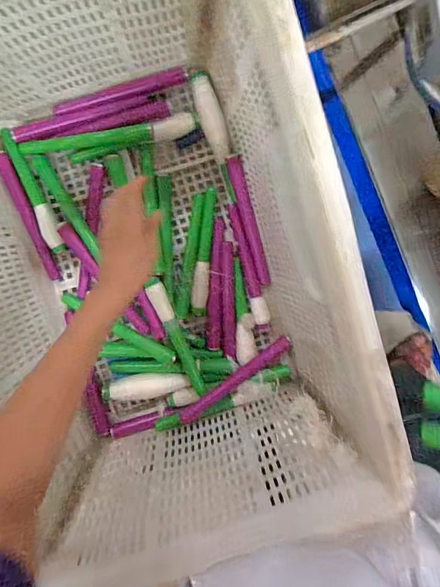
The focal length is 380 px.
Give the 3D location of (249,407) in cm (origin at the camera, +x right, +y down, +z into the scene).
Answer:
(4.5, 17.6, 61.2)

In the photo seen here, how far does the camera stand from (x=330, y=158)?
0.330m

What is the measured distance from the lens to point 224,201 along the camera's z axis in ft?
2.004

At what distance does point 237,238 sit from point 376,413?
1.081ft

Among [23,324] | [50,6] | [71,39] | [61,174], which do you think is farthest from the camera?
[61,174]

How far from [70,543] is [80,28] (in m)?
0.569

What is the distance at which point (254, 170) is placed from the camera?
55.9 cm

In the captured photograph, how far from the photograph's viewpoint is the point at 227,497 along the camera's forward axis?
0.458 m

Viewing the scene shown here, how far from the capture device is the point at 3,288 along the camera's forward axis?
510mm

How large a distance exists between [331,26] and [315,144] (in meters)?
0.661

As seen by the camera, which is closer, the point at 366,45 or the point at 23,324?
the point at 23,324

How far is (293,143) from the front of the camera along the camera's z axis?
34.5 cm

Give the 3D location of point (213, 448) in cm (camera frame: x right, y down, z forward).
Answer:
(-1.0, 21.6, 55.6)

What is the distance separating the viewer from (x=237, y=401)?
60.5cm

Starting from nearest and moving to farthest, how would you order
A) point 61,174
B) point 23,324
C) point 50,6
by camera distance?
1. point 50,6
2. point 23,324
3. point 61,174

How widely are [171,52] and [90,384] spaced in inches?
19.88

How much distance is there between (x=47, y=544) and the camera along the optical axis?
0.424m

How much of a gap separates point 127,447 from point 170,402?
9.0cm

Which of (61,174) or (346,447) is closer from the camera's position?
(346,447)

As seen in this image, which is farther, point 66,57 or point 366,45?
point 366,45

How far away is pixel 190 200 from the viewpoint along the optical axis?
0.601m

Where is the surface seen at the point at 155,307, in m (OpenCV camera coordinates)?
(-0.097, 0.020, 0.579)

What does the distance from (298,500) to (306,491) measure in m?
0.013
